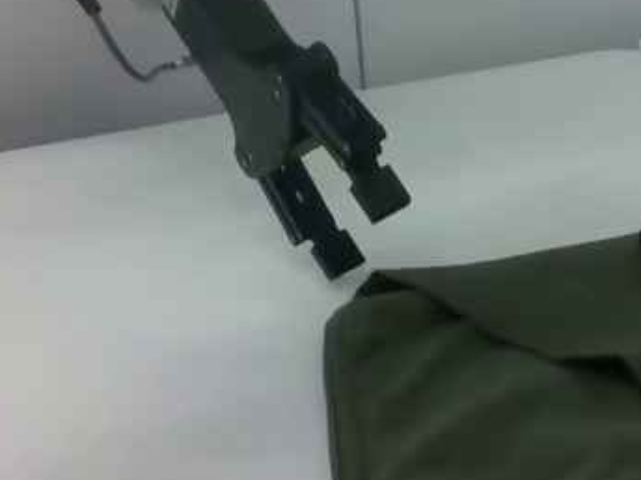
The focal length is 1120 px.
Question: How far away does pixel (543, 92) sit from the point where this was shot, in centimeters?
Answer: 80.3 cm

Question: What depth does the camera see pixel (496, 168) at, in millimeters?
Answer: 659 mm

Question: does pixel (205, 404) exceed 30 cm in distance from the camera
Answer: yes

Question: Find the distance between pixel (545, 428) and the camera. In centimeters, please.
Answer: 39.4 cm

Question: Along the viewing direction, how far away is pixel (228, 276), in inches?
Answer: 22.0 in

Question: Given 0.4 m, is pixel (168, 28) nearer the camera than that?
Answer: no

